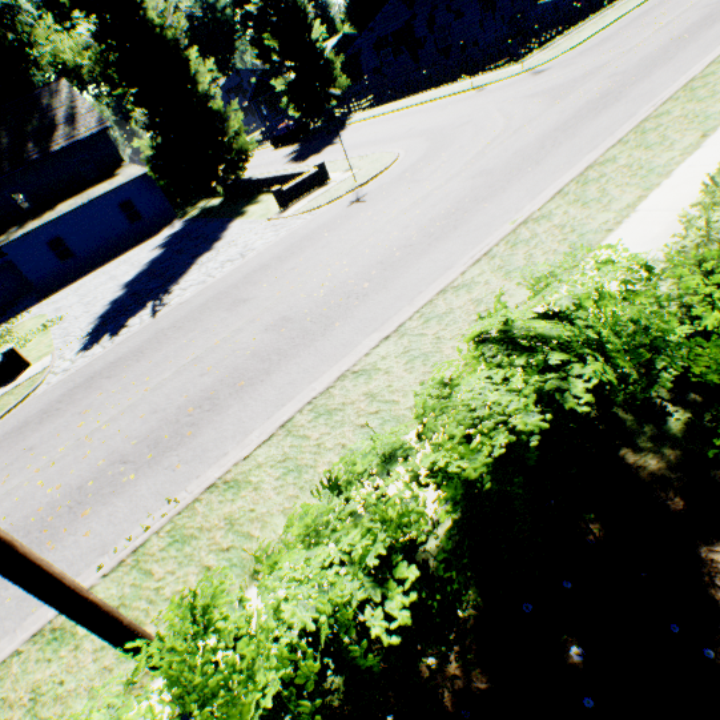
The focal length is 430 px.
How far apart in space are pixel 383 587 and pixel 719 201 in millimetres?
6393

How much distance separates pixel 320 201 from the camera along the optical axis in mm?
17325

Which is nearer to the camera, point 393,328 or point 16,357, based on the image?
point 393,328

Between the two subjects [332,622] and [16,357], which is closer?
[332,622]

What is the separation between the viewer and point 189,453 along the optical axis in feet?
24.1

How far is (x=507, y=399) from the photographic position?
10.8ft

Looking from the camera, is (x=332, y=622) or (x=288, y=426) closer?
(x=332, y=622)

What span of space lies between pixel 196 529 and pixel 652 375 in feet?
18.5

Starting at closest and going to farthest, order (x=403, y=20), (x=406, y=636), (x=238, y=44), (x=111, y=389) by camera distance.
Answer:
(x=406, y=636)
(x=111, y=389)
(x=403, y=20)
(x=238, y=44)

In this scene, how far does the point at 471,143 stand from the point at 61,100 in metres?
32.2

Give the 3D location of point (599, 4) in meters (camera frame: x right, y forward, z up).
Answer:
(16.01, 28.92, 23.88)

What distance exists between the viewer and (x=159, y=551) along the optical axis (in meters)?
5.68

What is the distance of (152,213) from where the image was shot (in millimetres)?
28747

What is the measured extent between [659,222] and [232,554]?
844 centimetres

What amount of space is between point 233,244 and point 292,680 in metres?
17.2

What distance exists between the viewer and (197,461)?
23.3 feet

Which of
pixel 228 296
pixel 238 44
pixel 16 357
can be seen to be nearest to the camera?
pixel 228 296

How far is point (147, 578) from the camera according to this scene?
5.41m

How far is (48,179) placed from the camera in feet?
93.4

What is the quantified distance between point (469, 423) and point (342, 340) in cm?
515

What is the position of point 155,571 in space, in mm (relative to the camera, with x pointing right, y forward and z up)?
(-2664, 5445, -2737)

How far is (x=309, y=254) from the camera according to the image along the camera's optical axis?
511 inches

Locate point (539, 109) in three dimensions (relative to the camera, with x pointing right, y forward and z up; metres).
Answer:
(6.67, 16.06, 9.35)
